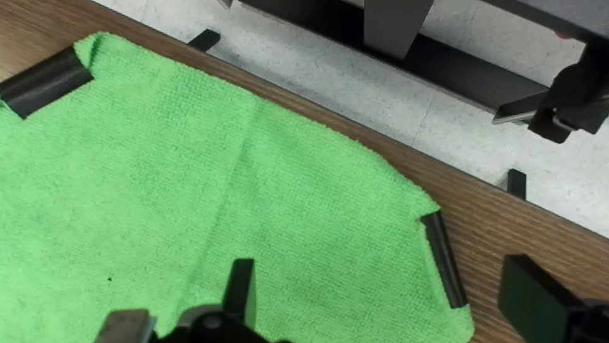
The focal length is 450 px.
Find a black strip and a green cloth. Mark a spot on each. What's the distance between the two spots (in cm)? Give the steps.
Black strip: at (44, 82), depth ≈ 24.4 cm
Green cloth: at (162, 177), depth ≈ 24.7 cm
Difference in the image plane ≈ 8.0 cm
Depth difference = 24.7 - 24.4 = 0.3 cm
Total distance = sqrt(difference in the image plane^2 + depth difference^2) = sqrt(8.0^2 + 0.3^2) = 8.0 cm
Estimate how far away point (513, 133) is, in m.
0.857
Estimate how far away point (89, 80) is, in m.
0.243
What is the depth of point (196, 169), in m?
0.243
